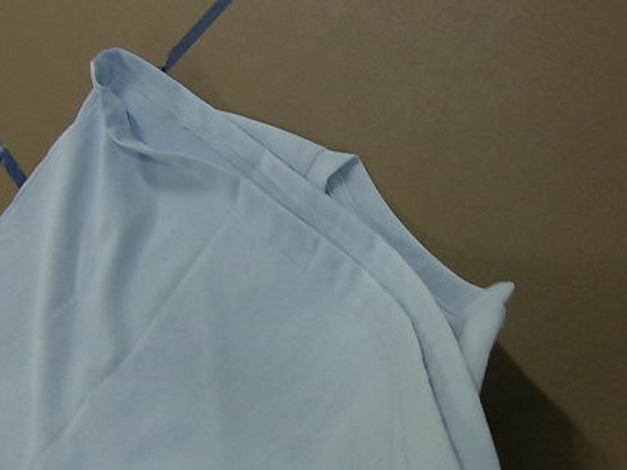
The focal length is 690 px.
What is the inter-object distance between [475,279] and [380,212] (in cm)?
6.2

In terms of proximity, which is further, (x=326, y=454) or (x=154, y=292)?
(x=154, y=292)

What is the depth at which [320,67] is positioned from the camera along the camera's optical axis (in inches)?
16.26

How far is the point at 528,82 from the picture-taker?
35.9cm

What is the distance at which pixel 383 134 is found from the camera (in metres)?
0.386

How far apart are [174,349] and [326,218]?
0.361 ft

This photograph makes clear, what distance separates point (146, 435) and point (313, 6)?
0.883 feet

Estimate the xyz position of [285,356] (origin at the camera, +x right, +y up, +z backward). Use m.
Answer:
(-0.014, -0.063, -0.351)

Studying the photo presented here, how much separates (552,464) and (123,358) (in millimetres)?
234

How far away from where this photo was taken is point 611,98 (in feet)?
1.112

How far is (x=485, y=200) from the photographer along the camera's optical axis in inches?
13.91

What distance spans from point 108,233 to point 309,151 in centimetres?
13.1

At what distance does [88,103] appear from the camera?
0.459 m

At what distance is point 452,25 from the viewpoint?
384mm

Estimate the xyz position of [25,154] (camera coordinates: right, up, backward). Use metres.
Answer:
(-0.202, 0.056, -0.497)

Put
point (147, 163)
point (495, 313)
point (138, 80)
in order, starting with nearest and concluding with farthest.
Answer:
point (495, 313) → point (147, 163) → point (138, 80)

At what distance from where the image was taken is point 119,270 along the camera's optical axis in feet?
1.341

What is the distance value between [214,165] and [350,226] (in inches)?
3.78

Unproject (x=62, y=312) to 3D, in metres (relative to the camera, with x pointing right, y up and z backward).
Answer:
(-0.150, -0.046, -0.418)

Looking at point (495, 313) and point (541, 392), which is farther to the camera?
point (541, 392)

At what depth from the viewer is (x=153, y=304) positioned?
1.290 ft

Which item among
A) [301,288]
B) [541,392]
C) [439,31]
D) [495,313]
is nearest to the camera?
[495,313]
